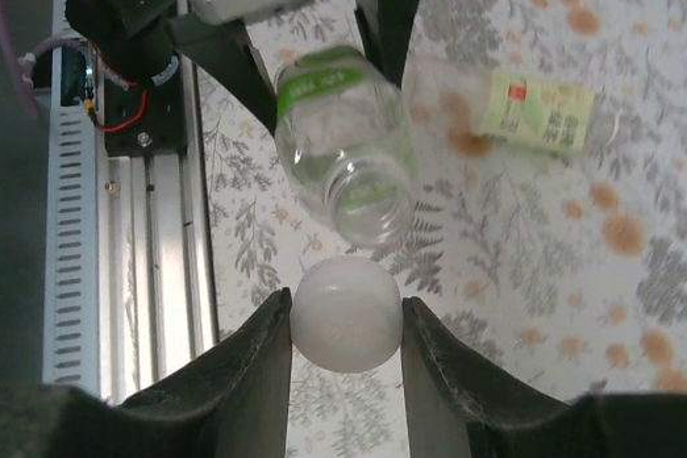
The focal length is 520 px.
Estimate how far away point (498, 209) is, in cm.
48.5
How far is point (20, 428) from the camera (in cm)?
3.3
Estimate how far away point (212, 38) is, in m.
0.20
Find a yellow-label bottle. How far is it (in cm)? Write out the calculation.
Location: (534, 111)
Edges: (502, 141), (514, 73)
Size in pixels = √((514 − 502)² + (141 − 73)²) = 69 px
True size ≈ 6.2 cm
Depth = focal length × true size / size in pixels = 520 × 6.2 / 69 = 46.7 cm
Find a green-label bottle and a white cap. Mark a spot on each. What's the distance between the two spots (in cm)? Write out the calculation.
Green-label bottle: at (342, 144), depth ≈ 20.2 cm
White cap: at (346, 308), depth ≈ 13.6 cm
Offset across the image ≈ 5.6 cm
Depth offset = 20.2 − 13.6 = 6.6 cm
Straight-line distance = √(offset across the image² + depth offset²) = √(5.6² + 6.6²) = 8.7 cm
